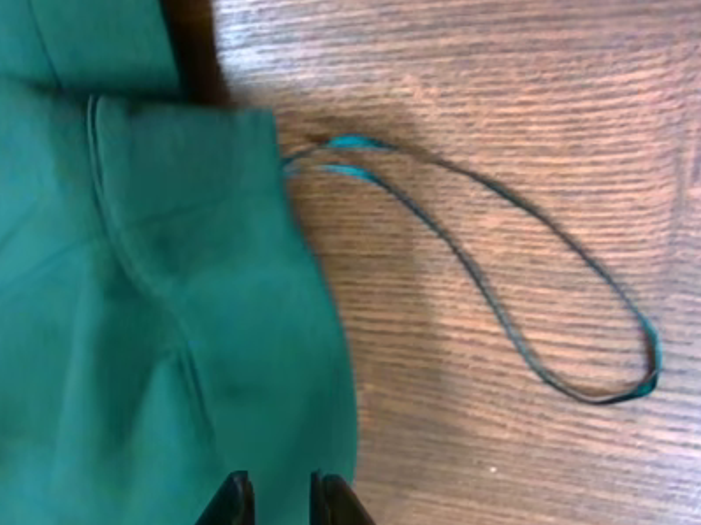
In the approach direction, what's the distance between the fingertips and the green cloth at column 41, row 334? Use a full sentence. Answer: The approach-axis offset between the TCP and the green cloth at column 41, row 334 is 97 millimeters.
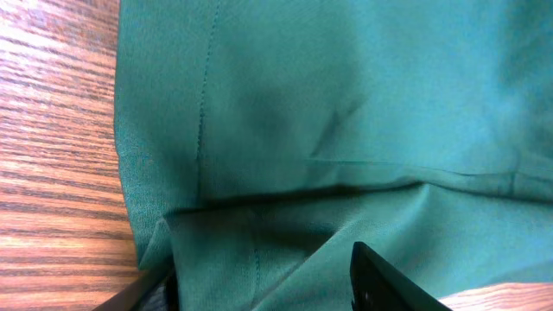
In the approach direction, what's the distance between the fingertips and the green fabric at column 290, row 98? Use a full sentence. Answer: The approach-axis offset between the TCP and the green fabric at column 290, row 98 is 25 millimeters.
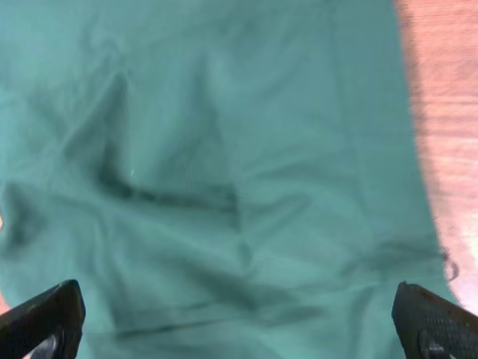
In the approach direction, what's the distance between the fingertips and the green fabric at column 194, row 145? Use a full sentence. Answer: The approach-axis offset between the TCP and the green fabric at column 194, row 145 is 197 millimeters.
